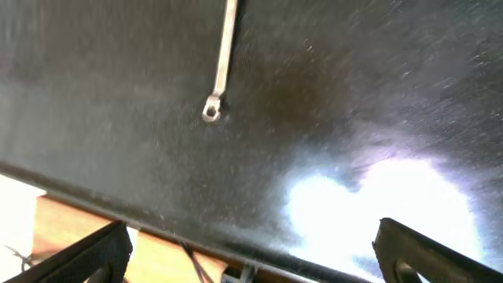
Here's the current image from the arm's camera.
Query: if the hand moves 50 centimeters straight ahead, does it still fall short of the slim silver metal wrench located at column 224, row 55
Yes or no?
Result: No
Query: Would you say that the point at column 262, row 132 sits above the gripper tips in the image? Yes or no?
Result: Yes
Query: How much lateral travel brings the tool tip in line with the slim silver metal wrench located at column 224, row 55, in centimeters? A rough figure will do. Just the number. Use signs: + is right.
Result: -4
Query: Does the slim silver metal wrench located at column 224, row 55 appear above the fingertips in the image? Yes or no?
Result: Yes
